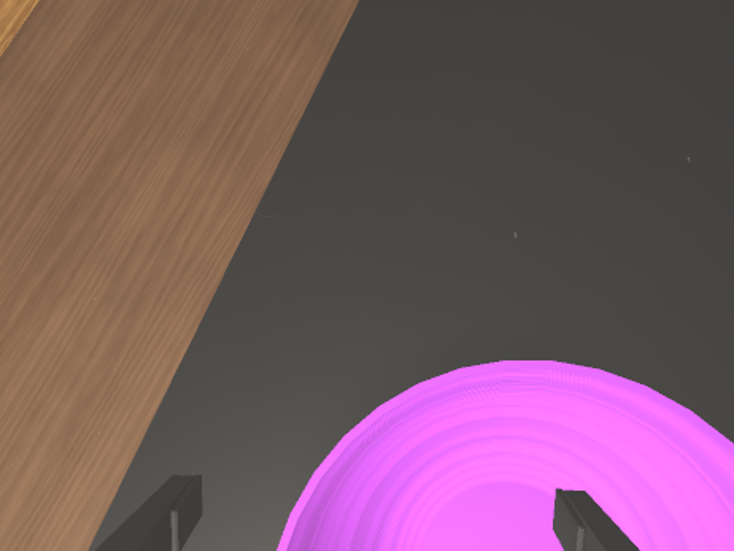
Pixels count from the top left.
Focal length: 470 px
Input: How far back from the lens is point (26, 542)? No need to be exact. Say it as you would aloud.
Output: nine inches
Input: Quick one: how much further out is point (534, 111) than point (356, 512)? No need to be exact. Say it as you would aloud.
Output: two inches
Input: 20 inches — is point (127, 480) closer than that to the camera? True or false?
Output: true
